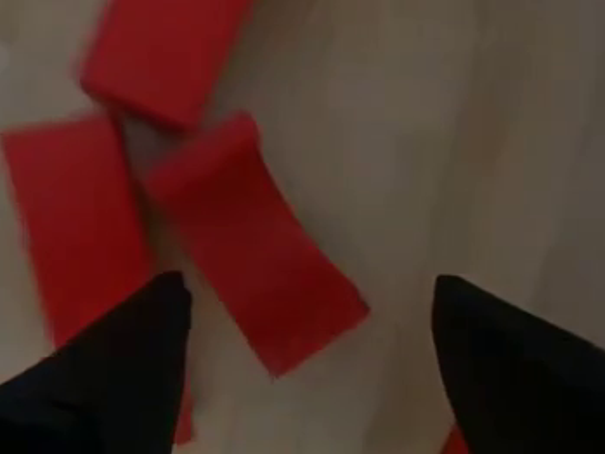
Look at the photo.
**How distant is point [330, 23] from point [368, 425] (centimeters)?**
Just about 12.5cm.

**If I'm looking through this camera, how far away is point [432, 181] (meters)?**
Maybe 0.181m.

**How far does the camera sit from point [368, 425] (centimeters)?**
Point [368, 425] sits about 18.3cm away.

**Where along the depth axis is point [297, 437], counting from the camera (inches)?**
About 6.9in from the camera.

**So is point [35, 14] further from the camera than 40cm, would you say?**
no

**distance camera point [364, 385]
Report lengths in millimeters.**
Point [364, 385] sits about 181mm away.

